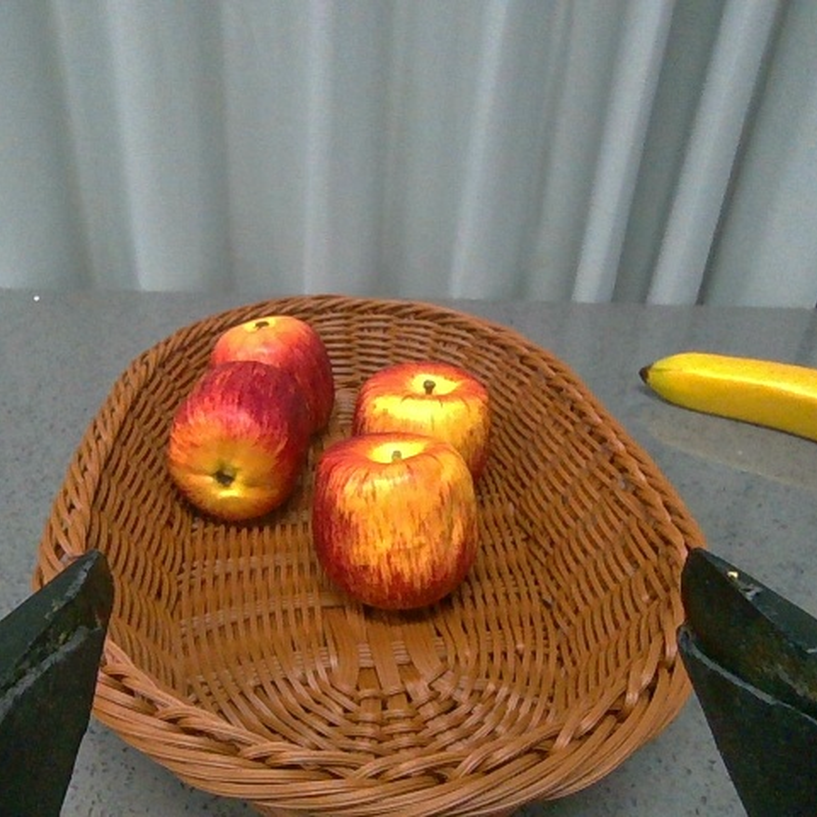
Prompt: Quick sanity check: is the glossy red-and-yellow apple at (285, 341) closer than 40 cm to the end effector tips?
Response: yes

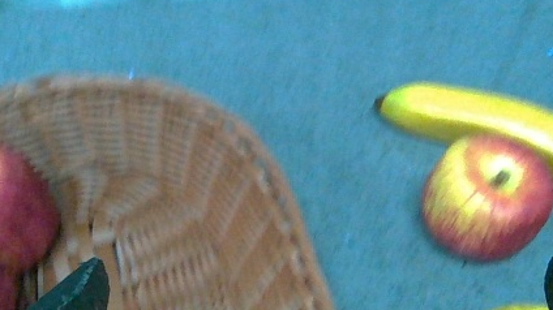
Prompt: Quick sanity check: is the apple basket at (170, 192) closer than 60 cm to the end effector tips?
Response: yes

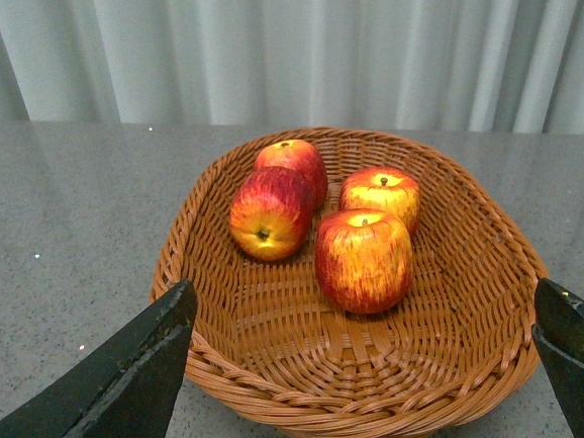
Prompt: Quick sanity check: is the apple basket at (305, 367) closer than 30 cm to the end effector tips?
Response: yes

